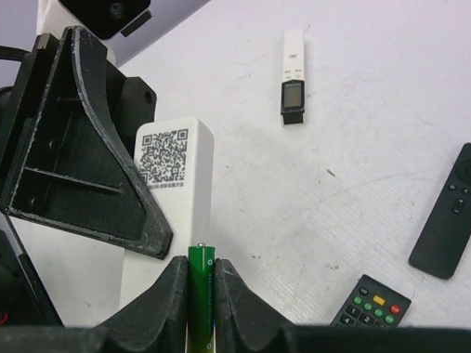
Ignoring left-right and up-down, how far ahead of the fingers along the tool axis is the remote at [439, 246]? about 120 millimetres
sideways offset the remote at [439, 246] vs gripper 220 millimetres to the right
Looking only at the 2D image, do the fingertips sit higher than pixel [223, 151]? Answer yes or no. no
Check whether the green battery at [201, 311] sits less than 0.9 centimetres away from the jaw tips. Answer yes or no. no
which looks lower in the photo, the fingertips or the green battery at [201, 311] the green battery at [201, 311]
